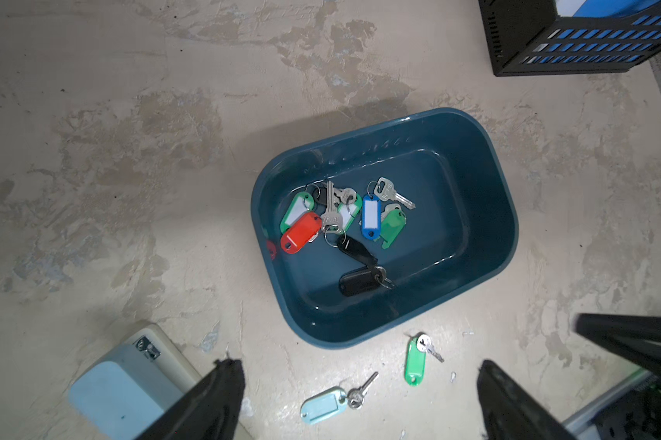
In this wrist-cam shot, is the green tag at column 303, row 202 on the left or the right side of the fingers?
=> Left, as far as I can tell.
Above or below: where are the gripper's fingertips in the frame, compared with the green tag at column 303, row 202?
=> In the frame, the gripper's fingertips are below the green tag at column 303, row 202.
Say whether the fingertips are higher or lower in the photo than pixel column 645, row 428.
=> In the photo, the fingertips appear higher than pixel column 645, row 428.
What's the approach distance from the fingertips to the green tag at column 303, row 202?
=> Approx. 19.1 centimetres.
